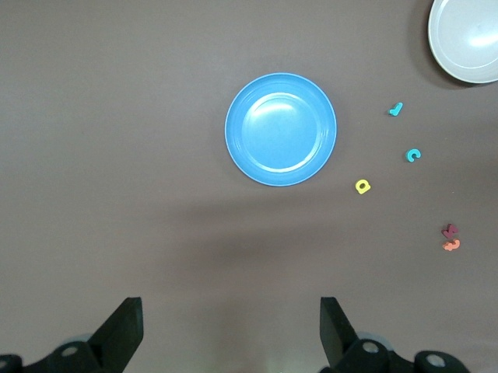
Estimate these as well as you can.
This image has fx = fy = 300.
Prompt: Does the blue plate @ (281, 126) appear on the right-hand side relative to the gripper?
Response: Yes.

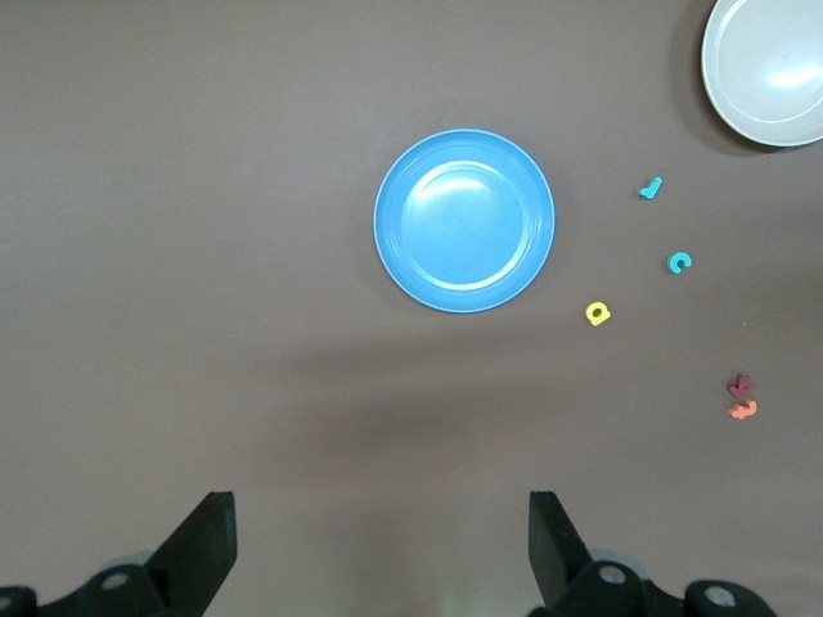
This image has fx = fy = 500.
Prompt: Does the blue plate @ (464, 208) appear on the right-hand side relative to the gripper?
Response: Yes.

